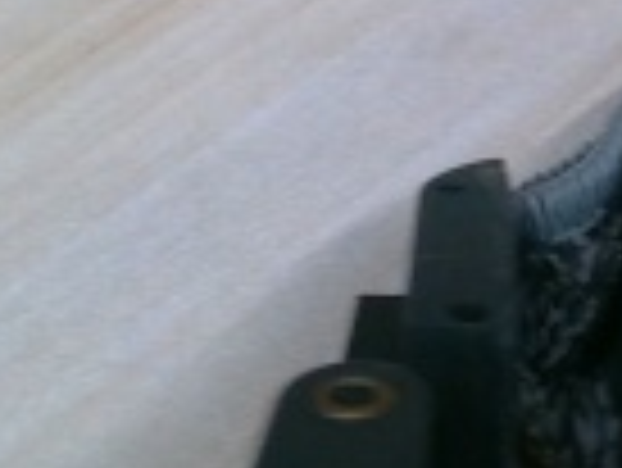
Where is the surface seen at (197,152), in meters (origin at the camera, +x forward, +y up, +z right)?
(0.123, 0.010, -0.013)

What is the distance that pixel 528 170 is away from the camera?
117mm

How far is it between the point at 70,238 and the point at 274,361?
28 millimetres

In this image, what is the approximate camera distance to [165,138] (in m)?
0.124

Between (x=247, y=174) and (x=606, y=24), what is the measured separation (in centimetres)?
5.0

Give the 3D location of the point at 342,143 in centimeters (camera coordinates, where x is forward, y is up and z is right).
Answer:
(12.1, 1.1, 0.4)

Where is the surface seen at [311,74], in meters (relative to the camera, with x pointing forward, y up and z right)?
(0.125, 0.020, 0.000)

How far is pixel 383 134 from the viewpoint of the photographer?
0.121m

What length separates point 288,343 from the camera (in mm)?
114

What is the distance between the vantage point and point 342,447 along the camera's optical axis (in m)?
0.065

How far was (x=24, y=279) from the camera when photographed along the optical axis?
0.119 m

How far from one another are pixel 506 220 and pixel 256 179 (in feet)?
0.142

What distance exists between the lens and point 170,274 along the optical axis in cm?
11.8

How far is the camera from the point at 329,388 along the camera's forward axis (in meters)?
0.071

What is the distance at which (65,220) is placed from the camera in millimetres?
121

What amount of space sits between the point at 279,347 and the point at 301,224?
0.015 meters

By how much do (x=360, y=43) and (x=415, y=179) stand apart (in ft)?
0.066
